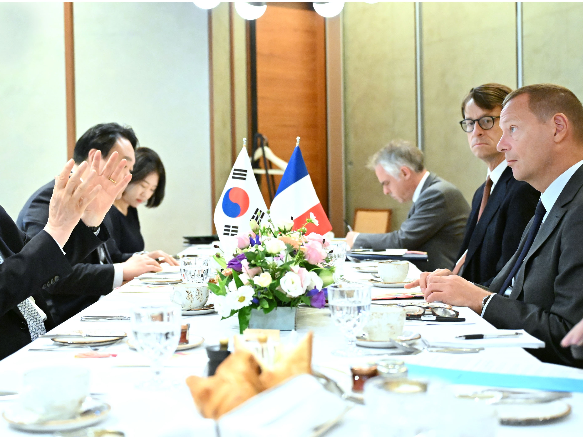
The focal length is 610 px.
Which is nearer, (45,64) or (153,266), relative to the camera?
(153,266)

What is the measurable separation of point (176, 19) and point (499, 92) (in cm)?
360

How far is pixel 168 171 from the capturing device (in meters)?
5.91

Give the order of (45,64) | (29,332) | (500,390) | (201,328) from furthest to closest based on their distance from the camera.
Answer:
(45,64) > (29,332) > (201,328) > (500,390)

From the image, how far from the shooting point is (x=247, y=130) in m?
6.76

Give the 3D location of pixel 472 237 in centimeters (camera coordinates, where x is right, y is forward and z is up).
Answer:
(85, 294, -9)

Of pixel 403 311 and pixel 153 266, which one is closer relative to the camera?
pixel 403 311

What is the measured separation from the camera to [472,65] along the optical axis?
5.88 meters

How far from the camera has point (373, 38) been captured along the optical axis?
6738 millimetres

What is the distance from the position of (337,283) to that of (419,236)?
2392 millimetres

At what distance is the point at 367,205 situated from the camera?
6.93 metres

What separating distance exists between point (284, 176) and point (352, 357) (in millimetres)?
1361

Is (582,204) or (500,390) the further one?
(582,204)

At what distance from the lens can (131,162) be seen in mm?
3344

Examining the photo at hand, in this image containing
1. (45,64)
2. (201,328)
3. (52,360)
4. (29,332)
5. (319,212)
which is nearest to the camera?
(52,360)

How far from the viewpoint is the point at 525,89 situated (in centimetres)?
218

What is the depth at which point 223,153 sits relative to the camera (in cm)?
629

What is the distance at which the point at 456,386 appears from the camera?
42.1 inches

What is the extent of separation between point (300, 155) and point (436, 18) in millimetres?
4168

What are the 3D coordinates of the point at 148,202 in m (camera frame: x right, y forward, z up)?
(-1.07, 4.53, 0.12)

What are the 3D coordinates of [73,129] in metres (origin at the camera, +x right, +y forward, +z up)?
(-1.99, 5.48, 0.81)

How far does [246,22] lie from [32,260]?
548 centimetres

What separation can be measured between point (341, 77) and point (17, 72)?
346cm
